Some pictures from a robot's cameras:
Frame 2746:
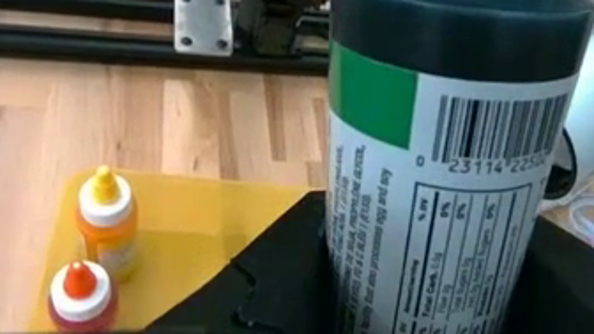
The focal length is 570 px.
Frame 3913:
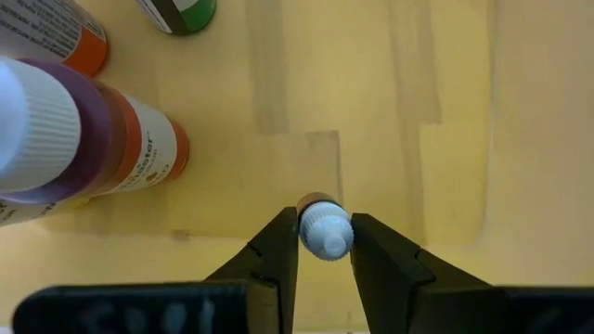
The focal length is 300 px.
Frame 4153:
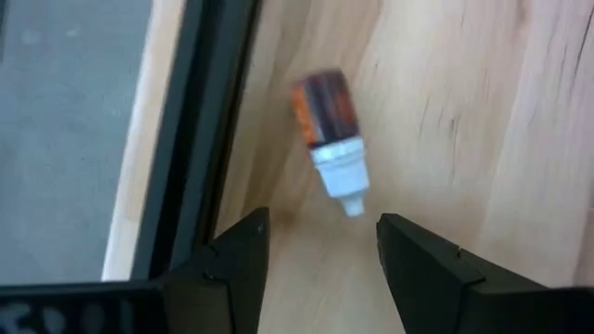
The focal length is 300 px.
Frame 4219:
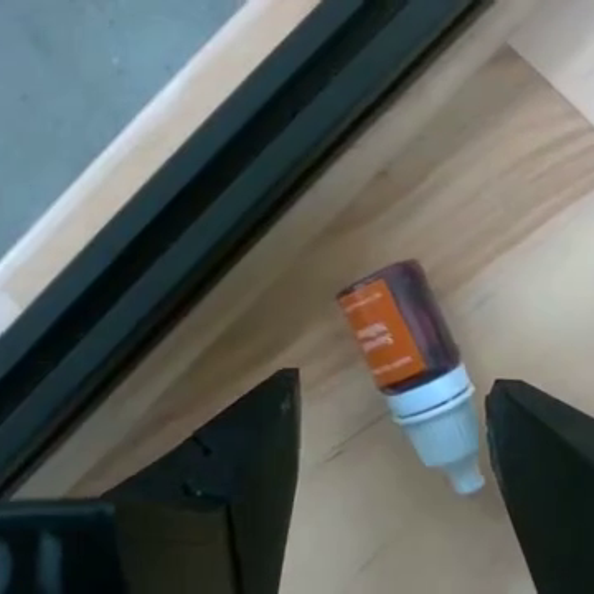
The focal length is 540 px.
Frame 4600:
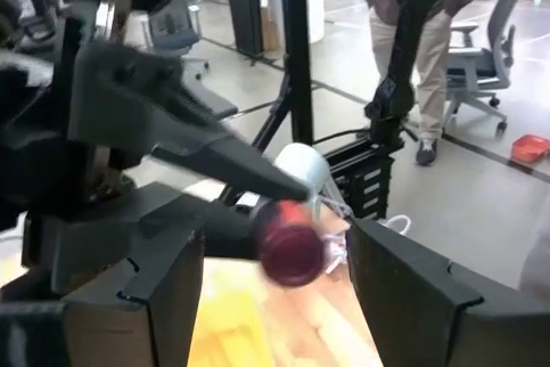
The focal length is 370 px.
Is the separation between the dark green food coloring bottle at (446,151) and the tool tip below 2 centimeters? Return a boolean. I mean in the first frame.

False

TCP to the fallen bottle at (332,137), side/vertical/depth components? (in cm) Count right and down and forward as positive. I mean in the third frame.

0.0, -3.2, -0.2

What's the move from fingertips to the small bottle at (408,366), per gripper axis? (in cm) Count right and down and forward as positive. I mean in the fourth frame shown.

0.1, -0.8, -0.2

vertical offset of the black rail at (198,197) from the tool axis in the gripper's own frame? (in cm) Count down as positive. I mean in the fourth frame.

-3.8

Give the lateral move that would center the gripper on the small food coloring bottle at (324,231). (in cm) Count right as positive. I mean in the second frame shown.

-0.3

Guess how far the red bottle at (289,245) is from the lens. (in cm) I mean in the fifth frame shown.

9.7

